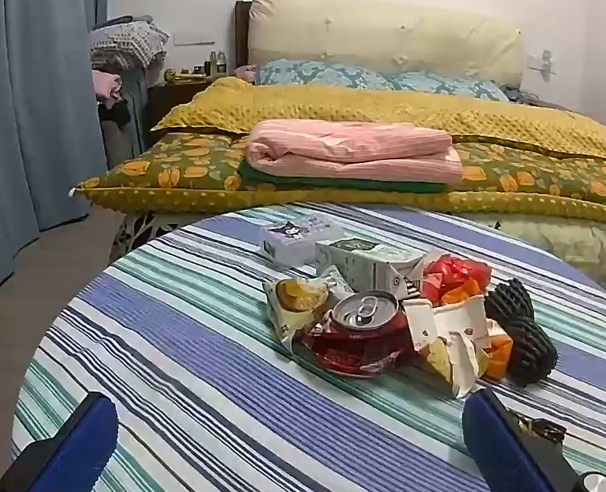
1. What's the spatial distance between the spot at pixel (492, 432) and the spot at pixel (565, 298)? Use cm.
46.1 cm
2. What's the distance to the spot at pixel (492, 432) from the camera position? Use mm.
88 mm
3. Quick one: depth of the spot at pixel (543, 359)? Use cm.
31.7 cm
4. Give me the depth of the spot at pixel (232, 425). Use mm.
287 mm
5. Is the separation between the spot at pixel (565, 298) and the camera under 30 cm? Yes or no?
no
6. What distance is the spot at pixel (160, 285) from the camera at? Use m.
0.448 m
